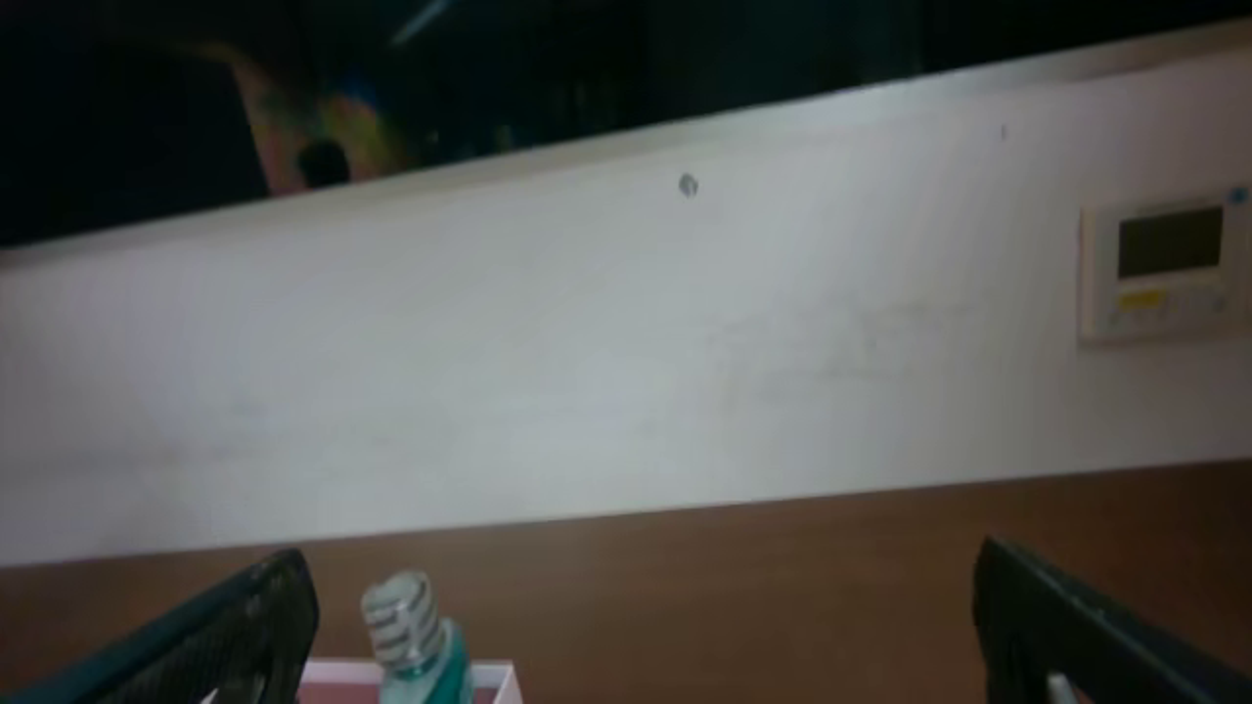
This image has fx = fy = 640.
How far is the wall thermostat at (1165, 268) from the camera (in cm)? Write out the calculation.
Real size: about 11.6 cm
Opposite edges: (1159, 202), (1171, 334)
Size in the image = sqrt((1171 - 1159)^2 + (334 - 202)^2) = 133 px
Distance = focal length * real size / size in the image = 640 * 11.6 / 133 = 55.8 cm
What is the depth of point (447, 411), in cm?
68.4
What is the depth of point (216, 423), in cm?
72.8
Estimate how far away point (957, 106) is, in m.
0.54
